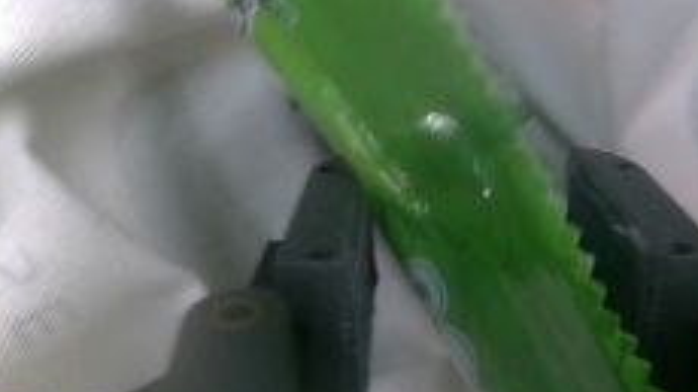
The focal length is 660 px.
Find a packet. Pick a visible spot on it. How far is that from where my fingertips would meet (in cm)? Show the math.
Where the fingertips would meet: at (463, 201), depth ≈ 11.2 cm
Packet: at (377, 59), depth ≈ 8.5 cm
Ahead = object depth − fingertip depth = 8.5 − 11.2 = -2.7 cm
Right of the fingertips ≈ -1.3 cm
Down from the fingertips ≈ -2.0 cm
Total distance = √(ahead² + right² + down²) = √((-2.7)² + (-1.3)² + (-2.0)²) = 3.6 cm
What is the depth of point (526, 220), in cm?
8.0
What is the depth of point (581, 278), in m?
0.076
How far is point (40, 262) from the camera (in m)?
0.109
